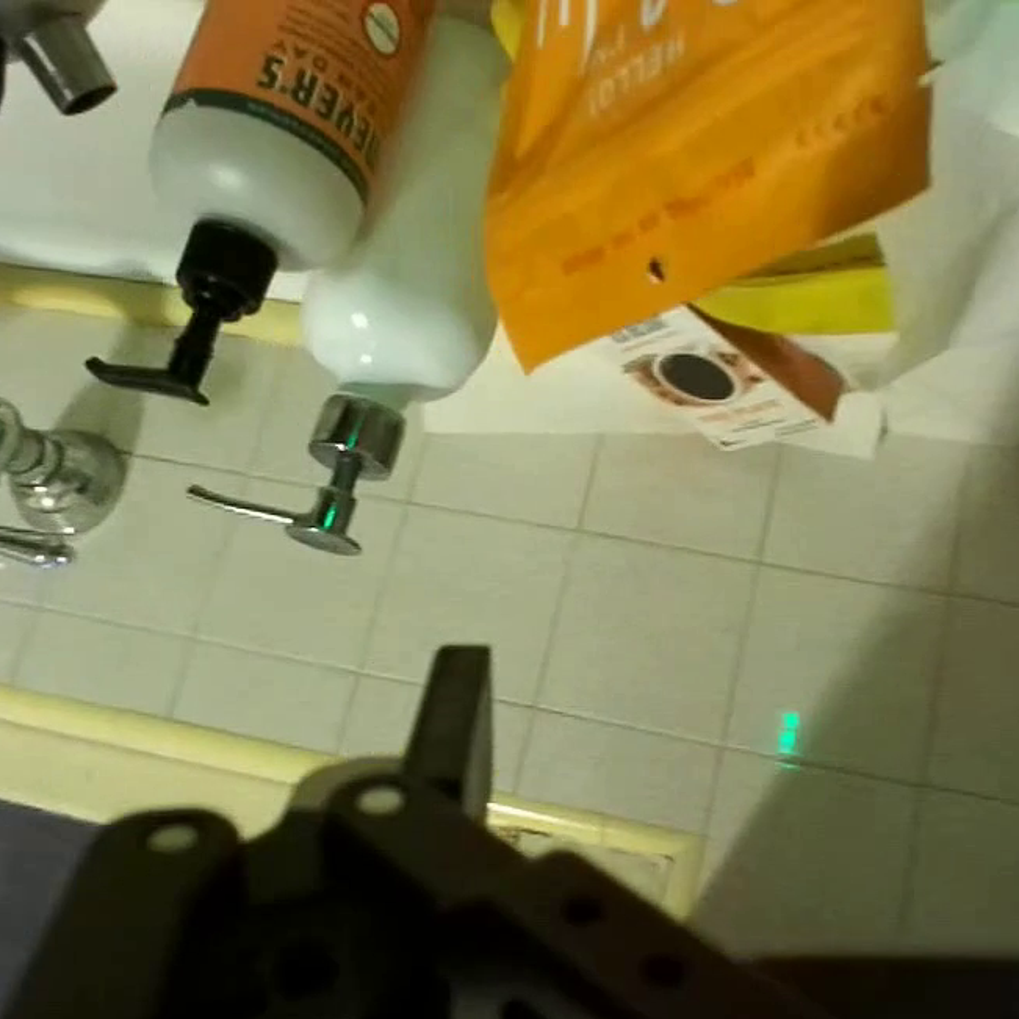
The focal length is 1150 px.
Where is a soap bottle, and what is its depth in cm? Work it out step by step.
Position in the image: (271, 138)
Opposite edges: (151, 148), (360, 224)
Size in the image = sqrt((360 - 151)^2 + (224 - 148)^2) = 222 px
True size: about 6.6 cm
Distance = focal length * true size / size in the image = 1150 * 6.6 / 222 = 34.2 cm
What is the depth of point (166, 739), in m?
0.691
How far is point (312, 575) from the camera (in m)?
0.708
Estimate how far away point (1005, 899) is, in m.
0.607
